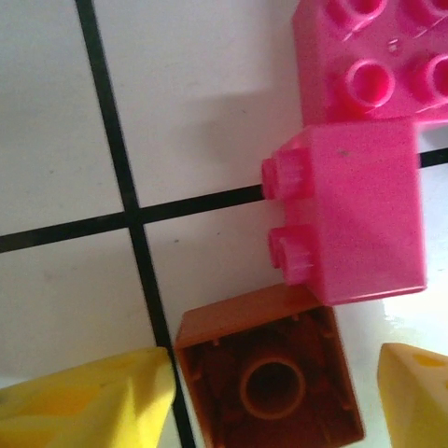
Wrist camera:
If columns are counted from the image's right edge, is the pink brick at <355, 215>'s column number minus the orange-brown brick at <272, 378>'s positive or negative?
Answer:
negative
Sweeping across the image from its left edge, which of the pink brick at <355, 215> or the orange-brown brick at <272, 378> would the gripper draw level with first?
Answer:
the orange-brown brick
